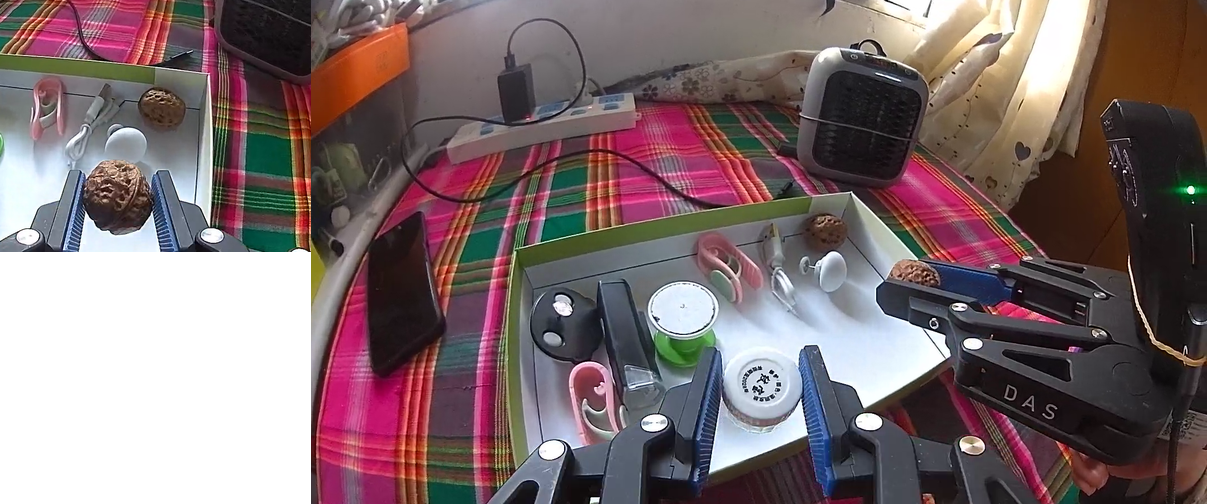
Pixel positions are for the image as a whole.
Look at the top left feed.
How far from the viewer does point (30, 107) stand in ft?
0.70

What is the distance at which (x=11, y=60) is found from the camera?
20.4 centimetres

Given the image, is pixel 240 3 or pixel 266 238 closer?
pixel 266 238

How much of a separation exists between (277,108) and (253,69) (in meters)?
0.05

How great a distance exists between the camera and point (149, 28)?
0.967 ft

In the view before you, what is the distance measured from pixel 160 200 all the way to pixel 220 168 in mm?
100

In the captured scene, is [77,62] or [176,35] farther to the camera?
[176,35]

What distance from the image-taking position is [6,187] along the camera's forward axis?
0.558ft

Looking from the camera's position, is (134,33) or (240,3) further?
(134,33)

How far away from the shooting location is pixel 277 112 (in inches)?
9.00

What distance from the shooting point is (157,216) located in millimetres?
104

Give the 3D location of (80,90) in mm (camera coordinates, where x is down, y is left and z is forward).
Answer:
(-26, 55, 213)

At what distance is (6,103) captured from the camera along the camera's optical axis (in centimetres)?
21.5

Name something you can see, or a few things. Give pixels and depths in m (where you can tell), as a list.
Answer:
- pink clip [45, 110]: 0.198 m
- green-rimmed tray [45, 60]: 0.201 m
- brown walnut [116, 201]: 0.102 m
- white knob [127, 142]: 0.175 m
- white cable [88, 129]

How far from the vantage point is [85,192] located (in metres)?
0.11

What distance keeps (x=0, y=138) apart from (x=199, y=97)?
0.471ft

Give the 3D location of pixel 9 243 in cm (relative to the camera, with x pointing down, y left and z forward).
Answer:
(3.4, 4.0, 7.2)

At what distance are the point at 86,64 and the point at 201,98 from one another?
8.4 centimetres
